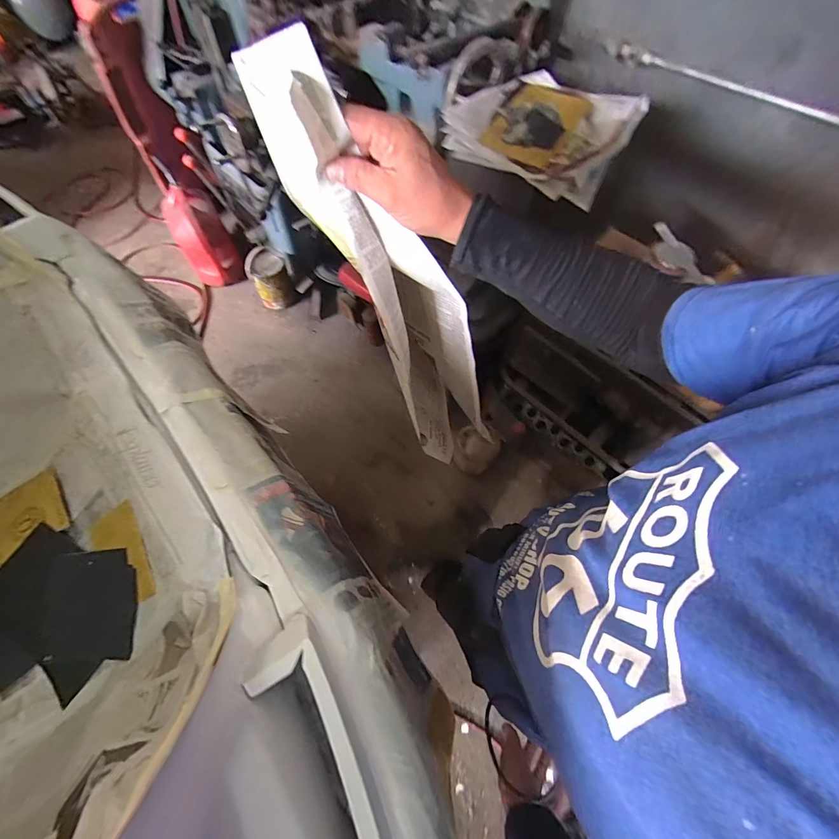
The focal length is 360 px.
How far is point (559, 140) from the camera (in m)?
0.67
